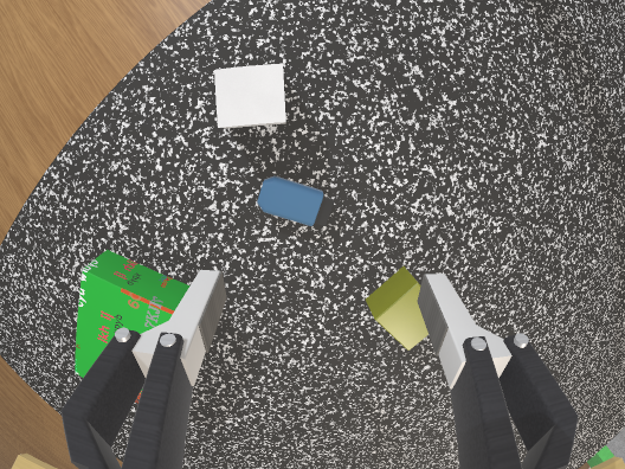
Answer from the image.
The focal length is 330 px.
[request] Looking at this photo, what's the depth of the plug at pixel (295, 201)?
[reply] 213 millimeters
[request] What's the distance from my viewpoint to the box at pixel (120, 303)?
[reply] 197 millimeters
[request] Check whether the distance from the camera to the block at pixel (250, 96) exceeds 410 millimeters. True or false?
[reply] false
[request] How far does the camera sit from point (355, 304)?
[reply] 258 millimeters
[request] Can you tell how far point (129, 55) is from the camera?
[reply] 758 millimeters
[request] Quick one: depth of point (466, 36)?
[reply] 199 millimeters
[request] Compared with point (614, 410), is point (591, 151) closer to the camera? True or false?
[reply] true
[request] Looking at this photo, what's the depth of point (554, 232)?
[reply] 257 millimeters
